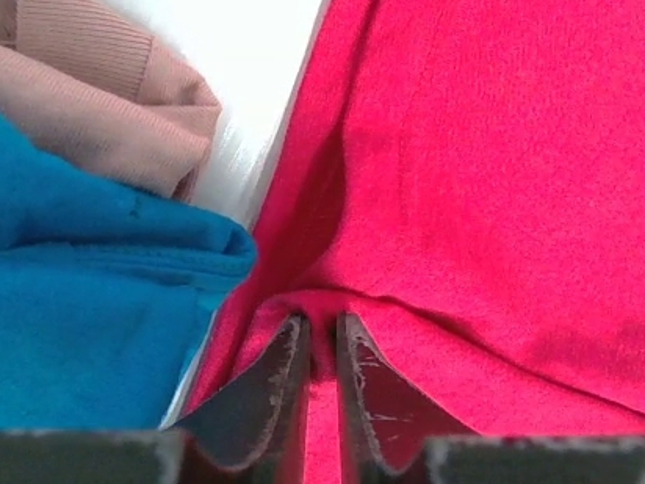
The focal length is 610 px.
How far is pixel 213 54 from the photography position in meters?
0.13

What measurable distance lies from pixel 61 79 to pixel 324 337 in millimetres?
85

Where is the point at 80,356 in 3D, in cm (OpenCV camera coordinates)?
(-4.5, 2.1, 11.3)

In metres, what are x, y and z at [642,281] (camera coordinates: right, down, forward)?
(0.095, 0.012, 0.180)

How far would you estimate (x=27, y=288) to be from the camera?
102 mm

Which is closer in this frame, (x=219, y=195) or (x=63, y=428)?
(x=63, y=428)

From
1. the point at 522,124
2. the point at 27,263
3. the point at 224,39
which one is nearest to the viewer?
the point at 27,263

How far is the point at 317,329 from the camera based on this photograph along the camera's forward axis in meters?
0.15

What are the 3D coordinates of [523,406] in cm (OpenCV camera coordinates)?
(6.2, 5.0, 18.6)

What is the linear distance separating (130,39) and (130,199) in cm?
3.3

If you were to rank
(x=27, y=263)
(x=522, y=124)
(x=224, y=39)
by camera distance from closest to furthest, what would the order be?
(x=27, y=263), (x=224, y=39), (x=522, y=124)

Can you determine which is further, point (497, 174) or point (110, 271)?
point (497, 174)

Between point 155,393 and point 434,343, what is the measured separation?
78 millimetres

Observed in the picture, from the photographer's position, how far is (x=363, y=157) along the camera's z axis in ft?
0.47

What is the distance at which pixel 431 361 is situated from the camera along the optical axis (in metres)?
0.17

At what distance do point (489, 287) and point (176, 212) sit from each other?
8.7 cm

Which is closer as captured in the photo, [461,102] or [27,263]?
[27,263]

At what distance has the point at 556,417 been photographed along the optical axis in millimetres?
190

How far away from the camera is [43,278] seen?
0.10 meters

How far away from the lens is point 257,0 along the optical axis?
13.0 centimetres

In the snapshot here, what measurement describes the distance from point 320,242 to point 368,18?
0.174ft

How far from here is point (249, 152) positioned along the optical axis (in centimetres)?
14.3
